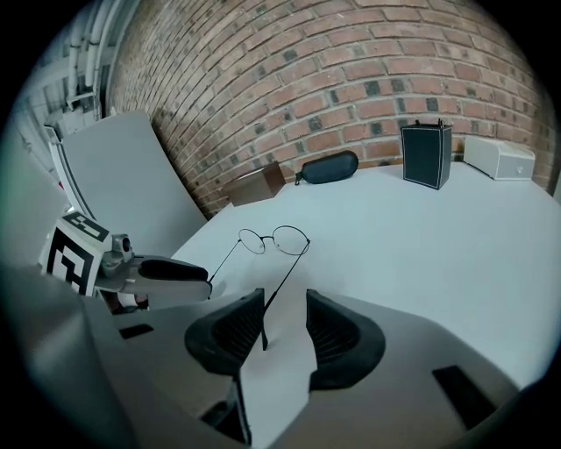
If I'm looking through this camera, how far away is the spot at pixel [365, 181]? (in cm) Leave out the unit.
29.2
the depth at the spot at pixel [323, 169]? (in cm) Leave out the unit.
34.1
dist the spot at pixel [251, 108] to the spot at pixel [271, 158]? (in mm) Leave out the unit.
196
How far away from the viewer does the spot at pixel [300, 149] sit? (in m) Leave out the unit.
0.414
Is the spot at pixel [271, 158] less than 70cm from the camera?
yes
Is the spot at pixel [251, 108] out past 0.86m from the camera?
no
